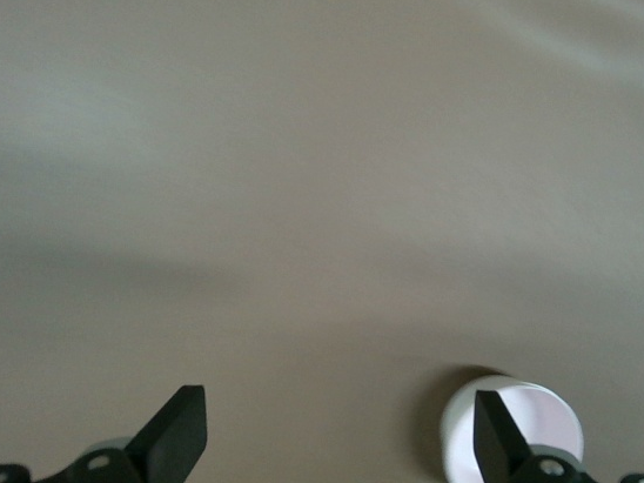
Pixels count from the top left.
Input: Looking at the gripper, is the white bowl at (460, 455) off to its left or its right? Tell me briefly.
Output: Should be right.
Input: Homework: given the wrist camera view, must the robot's hand move up or down to point directly at the white bowl at (460, 455)? Tell me briefly.
Output: Down, in its own frame.
Input: From the tips of the fingers, how far forward along the approach axis is the white bowl at (460, 455)? Tell me briefly.
Output: Something like 19.2cm.
